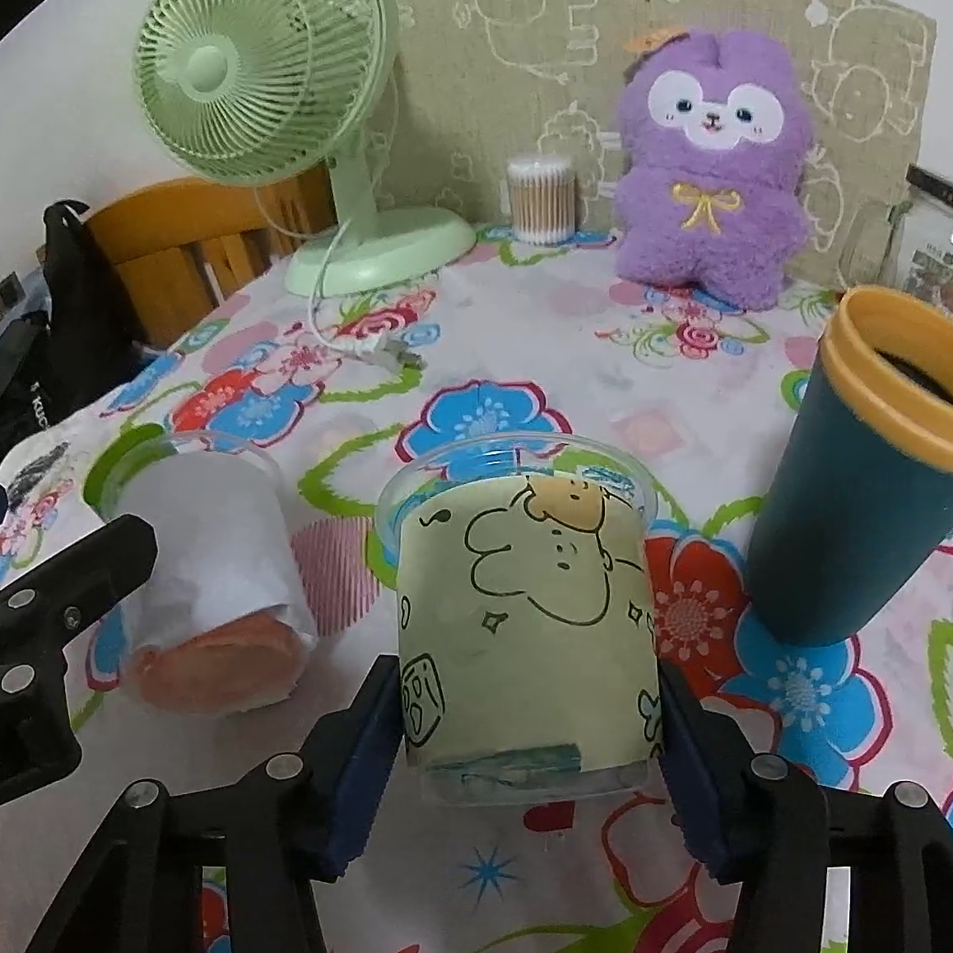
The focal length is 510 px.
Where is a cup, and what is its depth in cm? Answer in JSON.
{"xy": [513, 536], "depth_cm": 9.9}
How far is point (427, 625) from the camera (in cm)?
9.8
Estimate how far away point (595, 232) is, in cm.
39.2
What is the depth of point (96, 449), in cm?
25.9
